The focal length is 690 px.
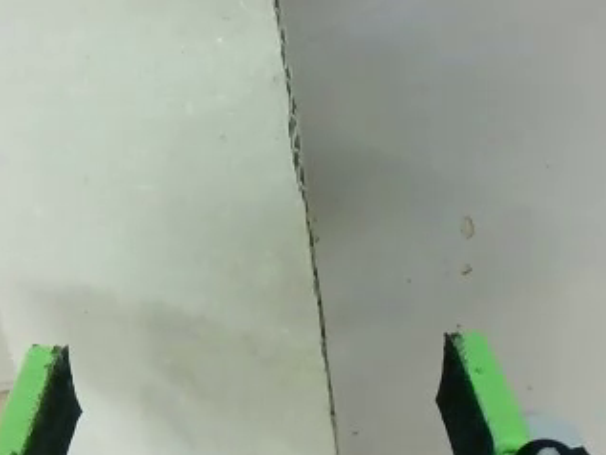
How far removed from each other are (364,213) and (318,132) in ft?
0.144

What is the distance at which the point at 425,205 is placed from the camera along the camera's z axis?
32.6 centimetres

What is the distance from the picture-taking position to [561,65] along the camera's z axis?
1.036ft

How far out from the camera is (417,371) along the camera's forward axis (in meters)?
0.352

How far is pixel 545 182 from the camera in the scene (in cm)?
33.2

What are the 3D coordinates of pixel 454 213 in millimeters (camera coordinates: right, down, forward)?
(73, -6, 329)

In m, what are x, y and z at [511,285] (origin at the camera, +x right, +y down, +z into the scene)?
(0.107, 0.031, 0.345)

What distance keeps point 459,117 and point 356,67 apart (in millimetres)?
55

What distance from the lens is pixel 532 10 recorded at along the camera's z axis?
1.004ft

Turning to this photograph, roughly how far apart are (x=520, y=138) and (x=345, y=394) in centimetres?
15.4

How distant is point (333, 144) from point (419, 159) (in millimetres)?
42

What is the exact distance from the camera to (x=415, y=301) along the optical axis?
33.9cm

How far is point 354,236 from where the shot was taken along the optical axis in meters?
0.325

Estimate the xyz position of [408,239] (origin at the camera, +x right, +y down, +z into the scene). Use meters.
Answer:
(0.050, 0.006, 0.329)

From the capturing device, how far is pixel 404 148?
1.036ft

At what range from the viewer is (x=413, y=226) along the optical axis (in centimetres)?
32.8
